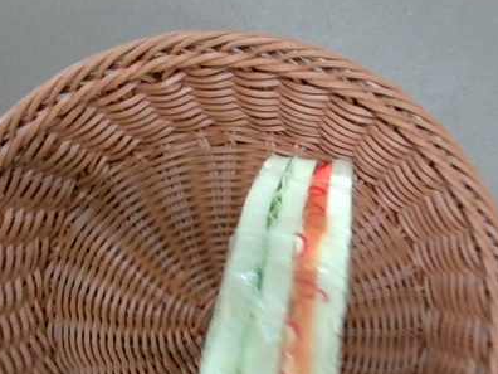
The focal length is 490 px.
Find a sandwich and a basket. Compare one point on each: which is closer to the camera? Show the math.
Sandwich: pixel (278, 311), depth: about 19.4 cm
Basket: pixel (63, 260), depth: about 27.6 cm
Depths: 19.4 < 27.6
Closer to the camera: sandwich
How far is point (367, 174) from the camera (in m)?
0.26
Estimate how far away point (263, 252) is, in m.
0.21
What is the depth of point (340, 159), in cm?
26.3
